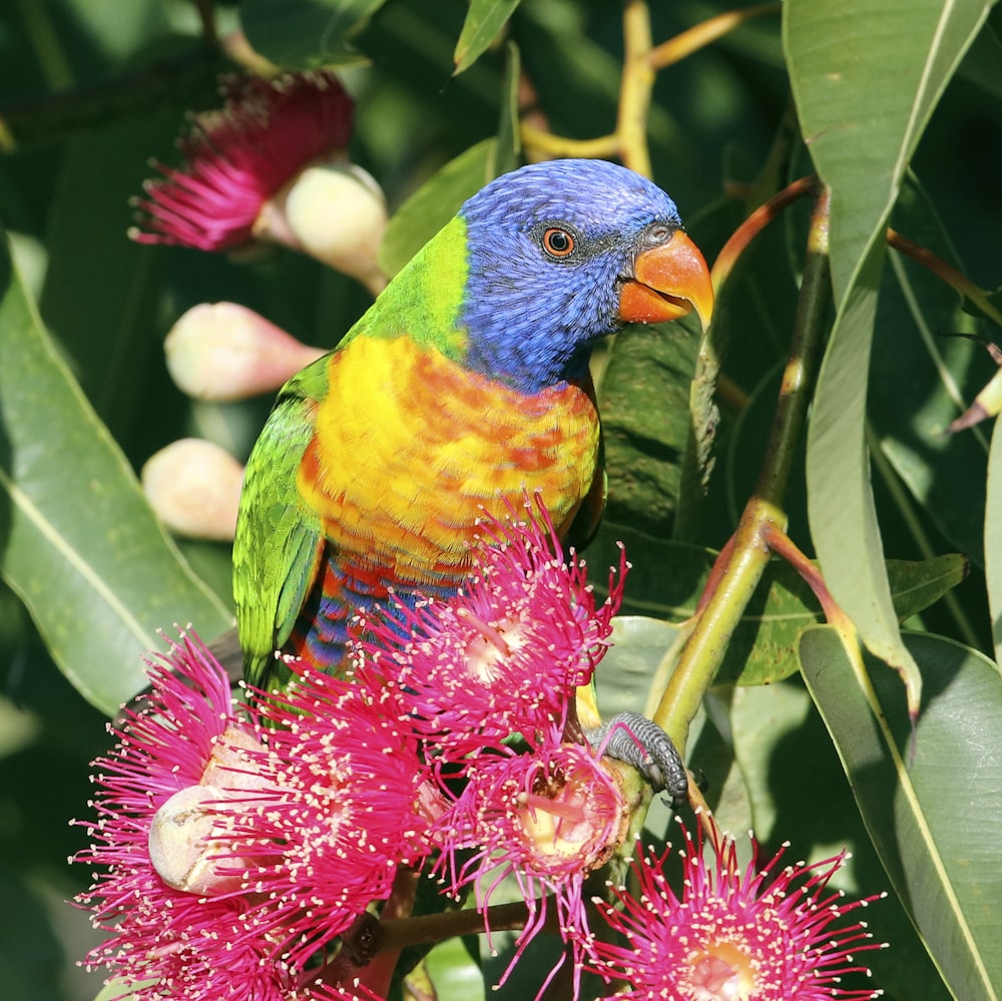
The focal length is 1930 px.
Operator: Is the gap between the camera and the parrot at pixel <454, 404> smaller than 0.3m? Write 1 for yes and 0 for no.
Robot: 0
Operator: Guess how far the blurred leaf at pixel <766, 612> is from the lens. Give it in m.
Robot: 0.483m.
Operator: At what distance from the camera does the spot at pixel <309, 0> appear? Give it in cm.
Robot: 55.5cm.
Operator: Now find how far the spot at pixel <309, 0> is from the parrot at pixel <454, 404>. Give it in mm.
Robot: 128mm.
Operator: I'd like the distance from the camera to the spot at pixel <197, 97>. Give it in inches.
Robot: 25.2in.
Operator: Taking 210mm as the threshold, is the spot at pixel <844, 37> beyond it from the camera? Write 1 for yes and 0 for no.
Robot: 1
